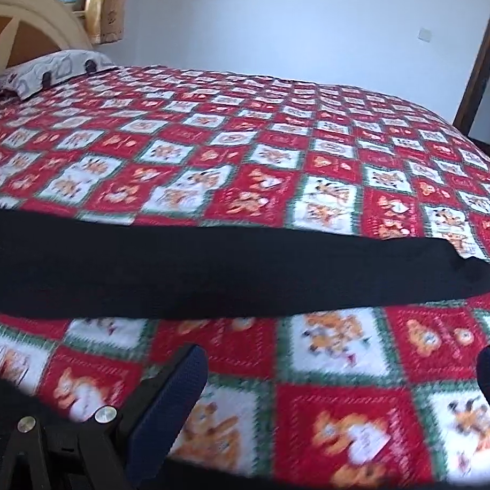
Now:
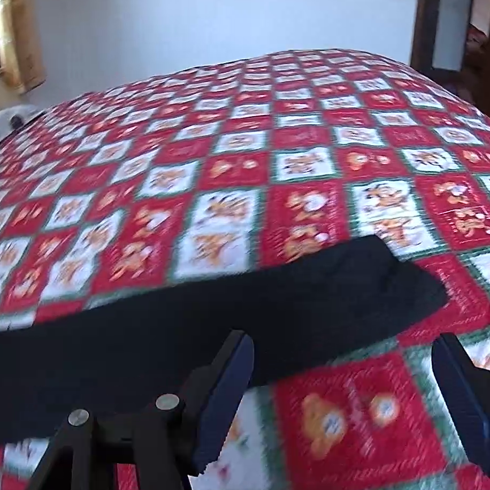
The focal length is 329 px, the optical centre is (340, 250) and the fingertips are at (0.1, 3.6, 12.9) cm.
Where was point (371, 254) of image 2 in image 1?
[447, 249]
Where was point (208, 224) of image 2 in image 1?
[318, 197]
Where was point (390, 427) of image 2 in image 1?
[469, 346]
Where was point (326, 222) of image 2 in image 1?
[408, 222]
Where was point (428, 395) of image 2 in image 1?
[489, 336]
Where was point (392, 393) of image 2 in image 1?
[467, 328]
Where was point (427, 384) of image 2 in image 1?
[488, 330]
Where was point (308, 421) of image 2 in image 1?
[413, 334]
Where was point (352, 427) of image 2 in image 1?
[444, 341]
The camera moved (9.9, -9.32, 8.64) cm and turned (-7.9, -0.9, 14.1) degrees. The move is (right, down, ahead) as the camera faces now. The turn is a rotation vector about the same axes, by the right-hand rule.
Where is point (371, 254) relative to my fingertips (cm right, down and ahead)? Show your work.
Match in image 1: (447, 249)
Lens distortion: small
Without the rotation = (447, 249) rotated by (7.9, 0.9, -14.1) degrees = (445, 176)
Disparity in y = 176 - 254 = -78 px
Pixels from centre = 176 - 250 = -74 px
Depth = (focal length · move down - pixels from centre · move ahead) / disparity = (329 · (-9.32) - (-74) · 8.64) / (-78) = (-3066.28 - (-639.36)) / (-78) = -2426.92 / (-78) = 31.1 cm
Right of the camera = (x - centre x) · depth / focal length = (371 - 340) · 31.1 / 329 = 2.9 cm
Down from the camera = (y - centre y) · depth / focal length = (254 - 250) · 31.1 / 329 = 0.4 cm
From the fingertips = (right, down, depth) - fingertips = (2.9, 0.4, 31.1) - (0.1, 3.6, 12.9) = (2.8, -3.2, 18.2) cm
Would the fingertips close on that exact spot? no
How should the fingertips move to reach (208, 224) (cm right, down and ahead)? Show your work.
Match in image 1: (318, 197)
Lens distortion: too large to triangulate
Depth by eye ≈ 34.4 cm
Right of the camera ≈ -14.6 cm
Down from the camera ≈ -2.8 cm
From the fingertips = (right, down, depth) - fingertips = (-14.6, -2.8, 34.4) - (0.1, 3.6, 12.9) = (-14.7, -6.4, 21.5) cm
Would the fingertips close on that exact spot? no
